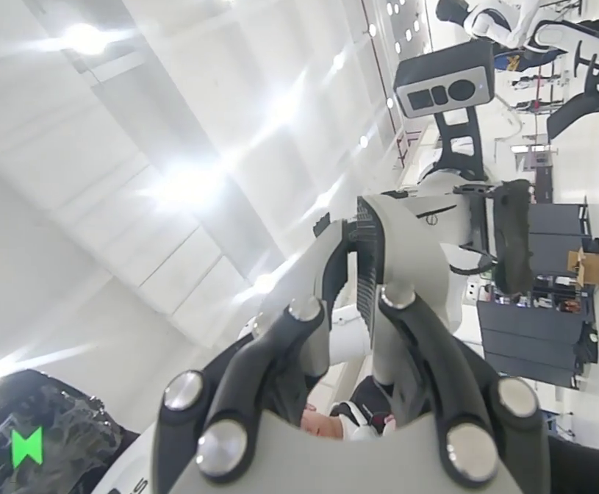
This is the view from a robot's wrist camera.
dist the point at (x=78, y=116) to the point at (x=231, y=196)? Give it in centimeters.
168

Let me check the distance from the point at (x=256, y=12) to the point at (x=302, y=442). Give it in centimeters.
508

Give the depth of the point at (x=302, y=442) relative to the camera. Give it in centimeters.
7

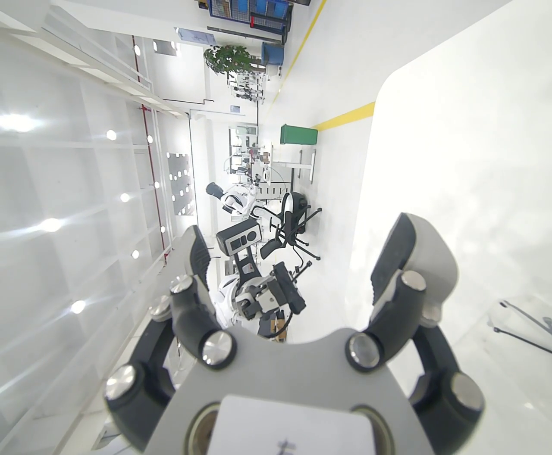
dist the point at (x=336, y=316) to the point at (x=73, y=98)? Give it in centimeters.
631

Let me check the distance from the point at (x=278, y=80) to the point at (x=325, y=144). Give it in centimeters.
366

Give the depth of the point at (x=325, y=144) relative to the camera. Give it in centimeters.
234

